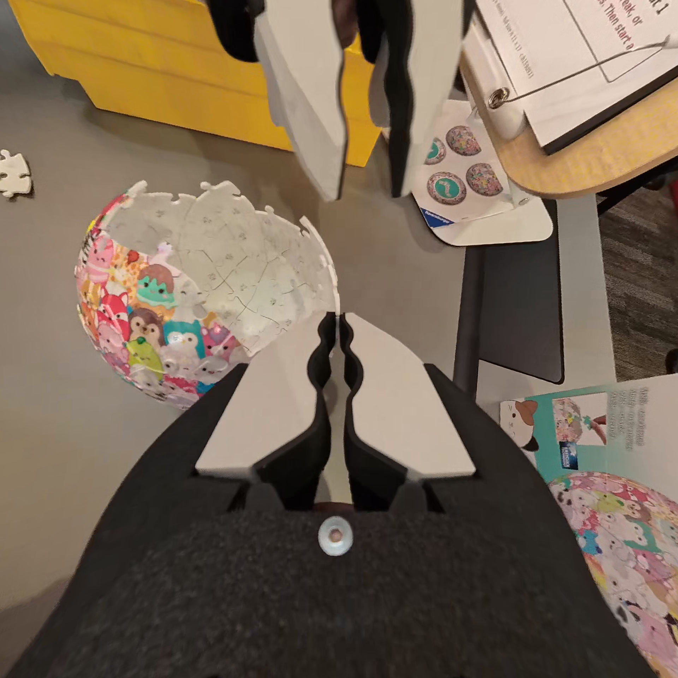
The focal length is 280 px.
[INFO] depth to the yellow bin at (176, 73): 0.23 m
[INFO] measured depth of the leaflet at (477, 183): 0.33 m
[INFO] pixel (644, 341) distance from lens: 1.25 m
[INFO] sensor-to-pixel (494, 117) distance: 0.18 m
[INFO] distance camera to pixel (548, 382): 0.28 m
